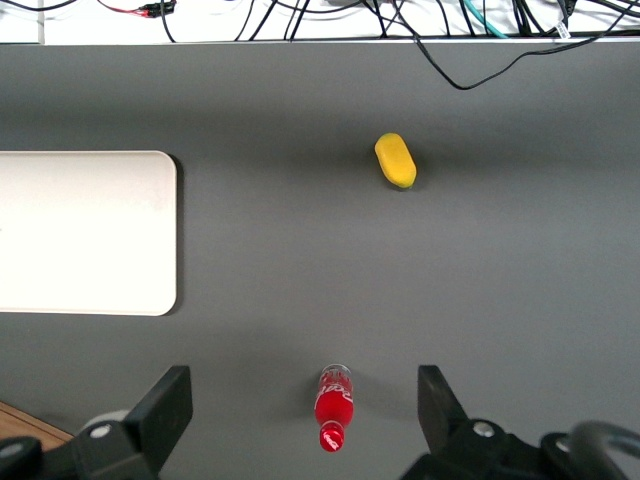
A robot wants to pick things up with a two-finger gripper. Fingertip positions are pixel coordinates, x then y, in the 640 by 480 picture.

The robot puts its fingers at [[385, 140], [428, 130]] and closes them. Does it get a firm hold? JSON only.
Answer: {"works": false, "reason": "finger_hits_object"}

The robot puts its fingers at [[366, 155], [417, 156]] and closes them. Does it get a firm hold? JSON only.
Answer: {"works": true}

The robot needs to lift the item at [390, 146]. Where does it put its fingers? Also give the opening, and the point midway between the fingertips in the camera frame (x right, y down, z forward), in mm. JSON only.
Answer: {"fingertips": [[371, 162], [417, 163]], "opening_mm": 70, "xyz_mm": [106, -118, 589]}

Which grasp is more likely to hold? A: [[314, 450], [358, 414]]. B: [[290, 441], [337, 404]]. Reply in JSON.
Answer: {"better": "A", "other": "slips"}

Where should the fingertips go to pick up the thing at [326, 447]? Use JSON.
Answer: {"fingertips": [[312, 420], [352, 423]]}

